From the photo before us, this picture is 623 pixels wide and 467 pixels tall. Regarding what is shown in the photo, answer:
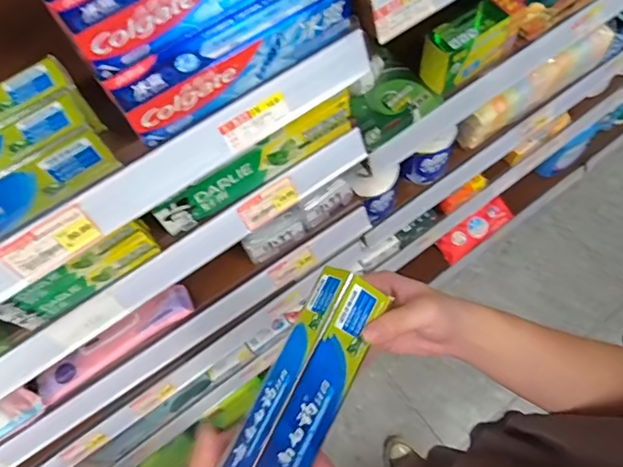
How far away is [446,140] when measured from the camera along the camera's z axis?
866mm

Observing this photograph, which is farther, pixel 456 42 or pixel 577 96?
pixel 577 96

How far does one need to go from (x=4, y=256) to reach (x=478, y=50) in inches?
23.25

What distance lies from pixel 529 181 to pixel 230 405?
3.970ft

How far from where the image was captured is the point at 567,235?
182.7 centimetres

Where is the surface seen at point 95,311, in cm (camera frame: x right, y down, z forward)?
(-22.9, 8.3, 54.2)

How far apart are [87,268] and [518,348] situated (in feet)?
1.363

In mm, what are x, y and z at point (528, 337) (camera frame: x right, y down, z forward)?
(200, 95, 453)

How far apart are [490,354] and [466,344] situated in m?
0.024

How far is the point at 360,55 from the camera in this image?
0.472 meters

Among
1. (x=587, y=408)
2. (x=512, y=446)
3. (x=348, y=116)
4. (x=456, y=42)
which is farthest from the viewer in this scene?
(x=456, y=42)

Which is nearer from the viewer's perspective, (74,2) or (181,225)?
(74,2)

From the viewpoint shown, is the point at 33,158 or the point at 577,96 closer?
the point at 33,158

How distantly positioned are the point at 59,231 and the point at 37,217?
0.021 metres

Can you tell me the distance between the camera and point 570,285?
1.778 m

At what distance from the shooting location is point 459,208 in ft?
4.143

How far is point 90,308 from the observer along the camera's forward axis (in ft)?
1.765

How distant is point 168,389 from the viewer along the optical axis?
34.26 inches

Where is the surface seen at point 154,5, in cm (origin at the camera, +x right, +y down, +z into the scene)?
(-11.2, -16.4, 36.5)

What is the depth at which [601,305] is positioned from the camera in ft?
5.741

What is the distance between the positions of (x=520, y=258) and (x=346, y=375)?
155.5cm

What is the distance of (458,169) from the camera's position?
1076 millimetres

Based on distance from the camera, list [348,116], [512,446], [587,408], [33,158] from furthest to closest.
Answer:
1. [348,116]
2. [512,446]
3. [587,408]
4. [33,158]
